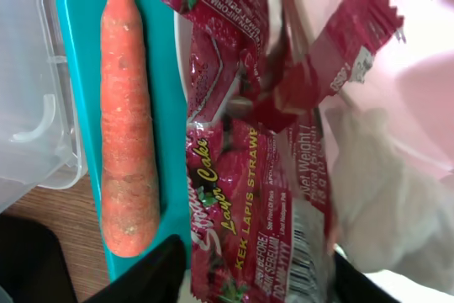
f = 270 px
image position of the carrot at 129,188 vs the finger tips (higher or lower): higher
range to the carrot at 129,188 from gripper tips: 64 mm
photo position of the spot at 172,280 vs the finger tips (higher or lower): lower
